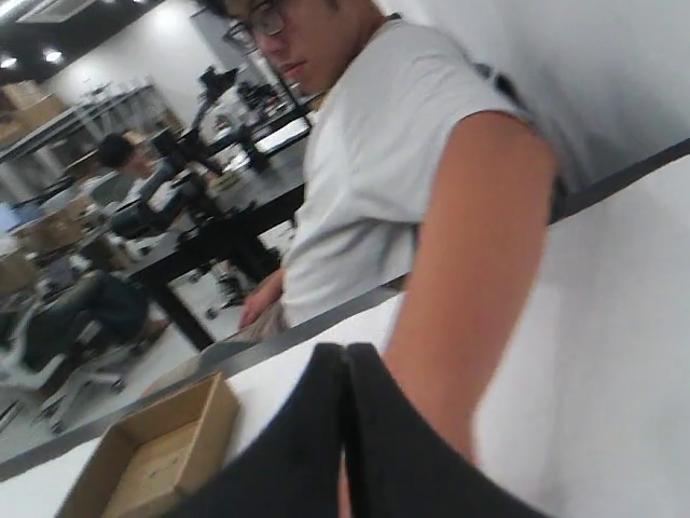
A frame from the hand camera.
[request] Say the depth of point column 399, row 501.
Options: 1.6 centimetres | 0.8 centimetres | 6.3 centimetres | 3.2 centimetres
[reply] 6.3 centimetres
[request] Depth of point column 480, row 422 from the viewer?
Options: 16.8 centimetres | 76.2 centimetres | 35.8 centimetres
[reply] 35.8 centimetres
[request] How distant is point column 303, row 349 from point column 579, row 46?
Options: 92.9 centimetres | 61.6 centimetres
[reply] 61.6 centimetres
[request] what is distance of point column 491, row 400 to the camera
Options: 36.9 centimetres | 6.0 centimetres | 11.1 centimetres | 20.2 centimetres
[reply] 36.9 centimetres
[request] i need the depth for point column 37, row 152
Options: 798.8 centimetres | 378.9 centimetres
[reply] 378.9 centimetres
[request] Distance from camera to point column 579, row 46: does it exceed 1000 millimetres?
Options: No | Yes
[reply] No
